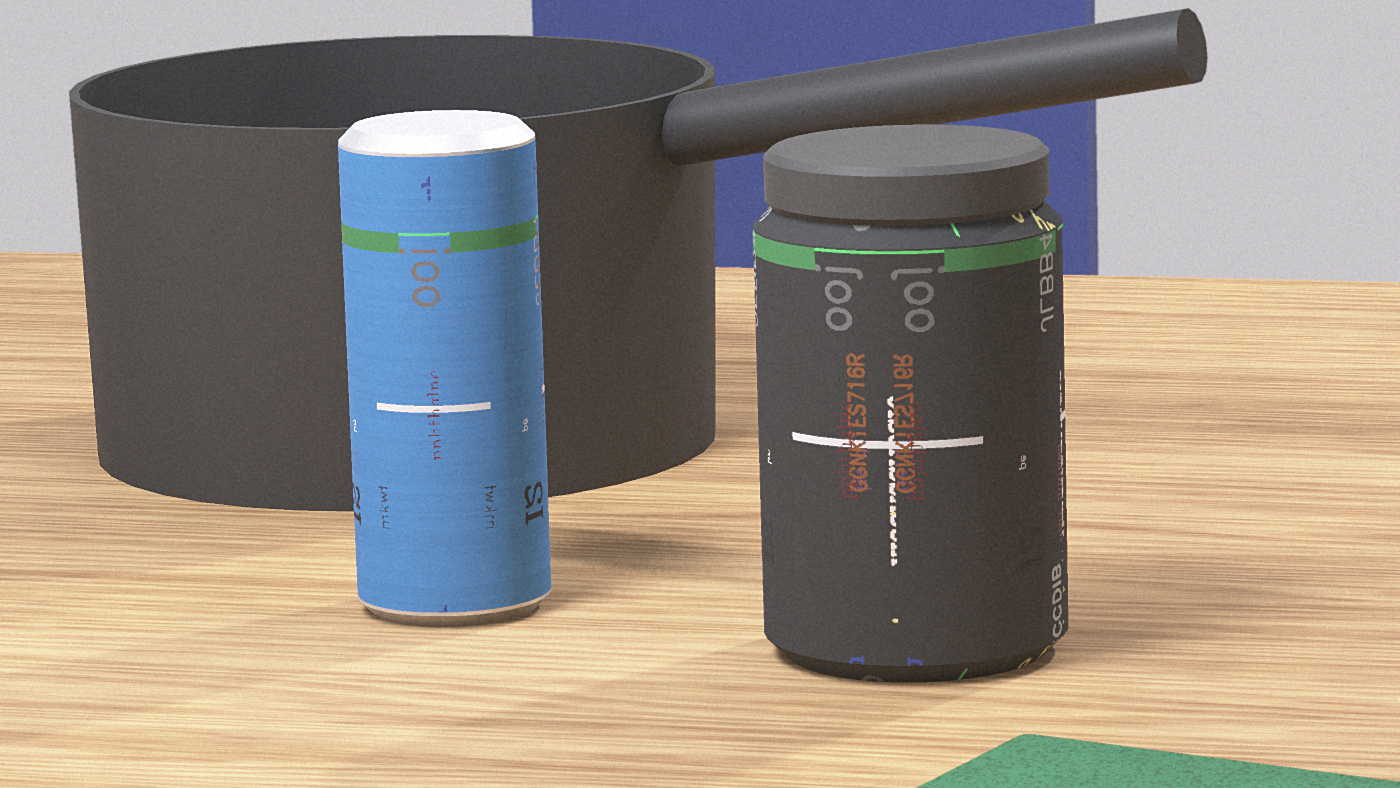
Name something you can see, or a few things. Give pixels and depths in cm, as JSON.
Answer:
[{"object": "can", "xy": [445, 366], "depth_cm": 140.8}]

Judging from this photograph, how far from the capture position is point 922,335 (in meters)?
1.33

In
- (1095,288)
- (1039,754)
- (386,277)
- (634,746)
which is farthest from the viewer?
(1095,288)

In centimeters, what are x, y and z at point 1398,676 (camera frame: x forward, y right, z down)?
(134.7, 17.8, 7.2)

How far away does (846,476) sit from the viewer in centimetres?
134.2

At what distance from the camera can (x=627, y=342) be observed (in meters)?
1.59

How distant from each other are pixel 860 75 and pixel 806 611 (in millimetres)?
251

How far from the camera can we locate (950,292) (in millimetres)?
1329

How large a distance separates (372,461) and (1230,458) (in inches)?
12.14

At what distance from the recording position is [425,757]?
1.30m

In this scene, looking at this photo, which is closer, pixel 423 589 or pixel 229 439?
pixel 423 589

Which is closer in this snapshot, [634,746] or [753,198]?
[634,746]

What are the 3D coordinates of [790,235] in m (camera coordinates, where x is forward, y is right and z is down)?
(1.342, 0.023, -0.040)

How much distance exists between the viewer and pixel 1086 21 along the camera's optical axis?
15.026 ft

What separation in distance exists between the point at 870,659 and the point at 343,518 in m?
0.26

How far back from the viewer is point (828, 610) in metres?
1.35

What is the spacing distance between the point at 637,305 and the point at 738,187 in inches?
122.42

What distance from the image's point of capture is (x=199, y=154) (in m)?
1.56
